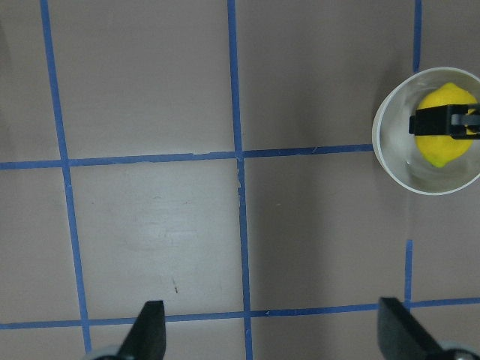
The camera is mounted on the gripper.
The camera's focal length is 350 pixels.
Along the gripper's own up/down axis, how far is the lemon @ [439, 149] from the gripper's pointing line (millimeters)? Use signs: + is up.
66
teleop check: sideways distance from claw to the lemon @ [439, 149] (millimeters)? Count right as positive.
223
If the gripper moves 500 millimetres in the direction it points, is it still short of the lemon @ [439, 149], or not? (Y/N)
N
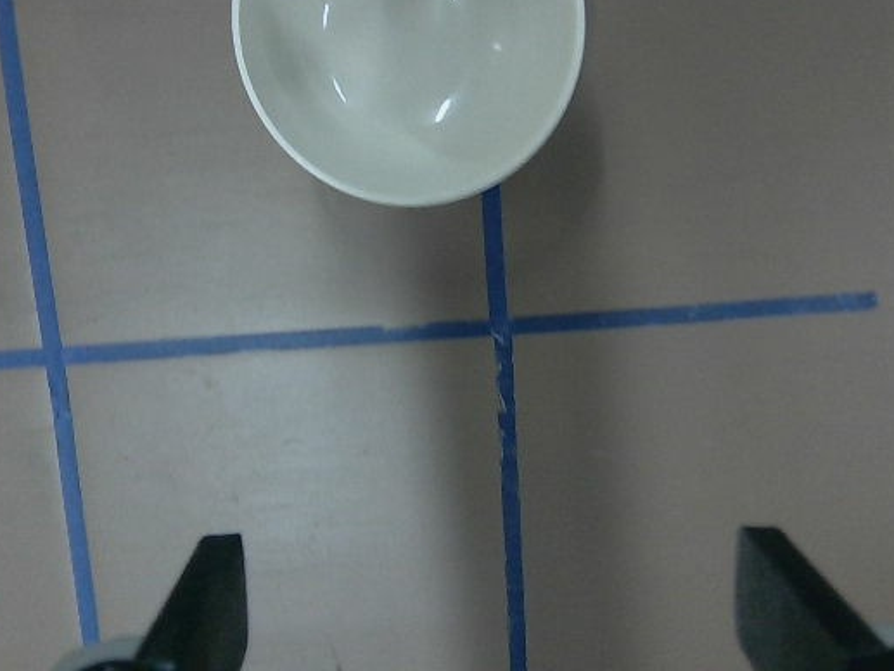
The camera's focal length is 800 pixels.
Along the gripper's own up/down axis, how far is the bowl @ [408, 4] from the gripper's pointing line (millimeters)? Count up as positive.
158
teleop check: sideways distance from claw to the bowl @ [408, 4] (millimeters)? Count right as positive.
-22
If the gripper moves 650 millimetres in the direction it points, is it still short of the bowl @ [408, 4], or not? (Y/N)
N
